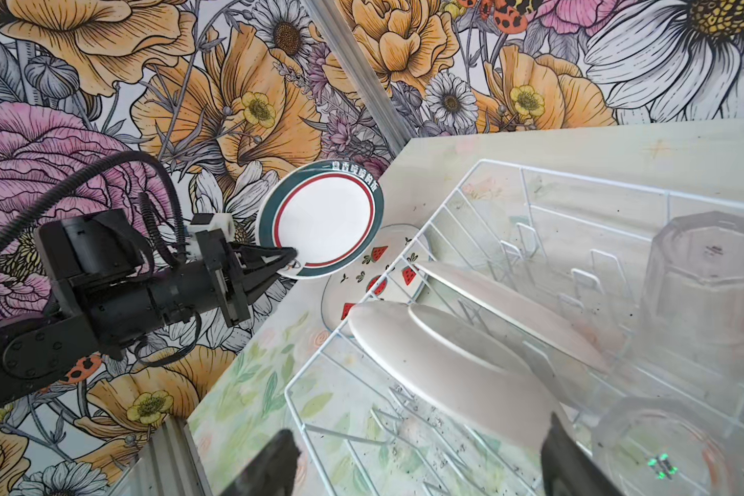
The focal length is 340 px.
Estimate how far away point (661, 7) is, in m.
0.396
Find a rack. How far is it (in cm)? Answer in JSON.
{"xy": [556, 231], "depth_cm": 44.4}
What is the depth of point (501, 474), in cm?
30.9
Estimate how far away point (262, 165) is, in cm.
67.3
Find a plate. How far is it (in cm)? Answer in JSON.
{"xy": [320, 215], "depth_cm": 51.3}
